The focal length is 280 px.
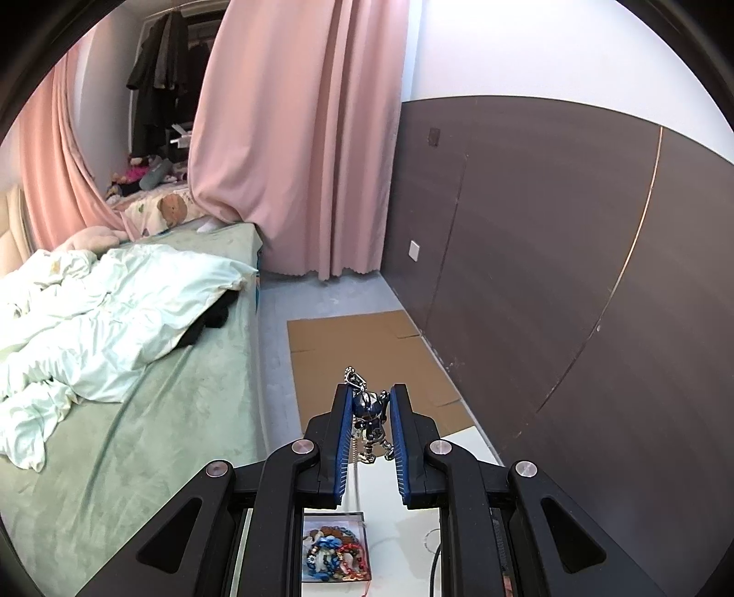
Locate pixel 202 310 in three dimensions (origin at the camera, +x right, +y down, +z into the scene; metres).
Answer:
(-0.462, -0.024, 0.689)

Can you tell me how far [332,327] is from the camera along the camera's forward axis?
1503 mm

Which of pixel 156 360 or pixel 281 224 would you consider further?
pixel 281 224

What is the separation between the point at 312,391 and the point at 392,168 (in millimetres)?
1378

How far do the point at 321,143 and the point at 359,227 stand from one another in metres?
0.57

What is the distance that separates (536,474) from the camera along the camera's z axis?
62 millimetres

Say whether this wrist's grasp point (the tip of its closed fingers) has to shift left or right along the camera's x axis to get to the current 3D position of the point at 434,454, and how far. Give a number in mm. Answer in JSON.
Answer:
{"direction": "right", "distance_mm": 20}

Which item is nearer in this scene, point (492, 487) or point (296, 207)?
point (492, 487)

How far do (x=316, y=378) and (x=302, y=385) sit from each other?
7.1 cm

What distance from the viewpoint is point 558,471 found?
65.8cm

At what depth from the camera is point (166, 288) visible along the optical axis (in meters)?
0.73

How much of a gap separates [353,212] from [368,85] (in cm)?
78.3

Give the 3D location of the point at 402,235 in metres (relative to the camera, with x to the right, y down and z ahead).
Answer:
(0.193, -0.493, 1.605)

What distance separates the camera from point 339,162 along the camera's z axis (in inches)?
54.39

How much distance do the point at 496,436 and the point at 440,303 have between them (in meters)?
0.66

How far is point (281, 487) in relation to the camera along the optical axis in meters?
0.06

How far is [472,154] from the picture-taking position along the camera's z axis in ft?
3.03

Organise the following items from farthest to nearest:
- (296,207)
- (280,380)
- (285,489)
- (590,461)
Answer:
1. (296,207)
2. (280,380)
3. (590,461)
4. (285,489)

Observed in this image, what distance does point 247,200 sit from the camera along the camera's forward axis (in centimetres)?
134.9

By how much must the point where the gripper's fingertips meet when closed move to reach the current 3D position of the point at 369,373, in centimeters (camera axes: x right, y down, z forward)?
(0.3, 20.9, 113.8)

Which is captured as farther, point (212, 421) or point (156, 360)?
point (156, 360)

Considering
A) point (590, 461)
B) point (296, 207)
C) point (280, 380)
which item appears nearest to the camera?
point (590, 461)

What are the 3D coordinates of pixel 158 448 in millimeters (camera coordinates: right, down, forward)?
(-433, 265, 415)

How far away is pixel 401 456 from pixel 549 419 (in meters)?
0.89

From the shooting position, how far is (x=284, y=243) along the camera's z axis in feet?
5.17

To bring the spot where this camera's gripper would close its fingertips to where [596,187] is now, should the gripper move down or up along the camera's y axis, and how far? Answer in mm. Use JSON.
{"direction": "up", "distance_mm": 371}

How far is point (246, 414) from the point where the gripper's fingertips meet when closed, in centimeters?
51.9
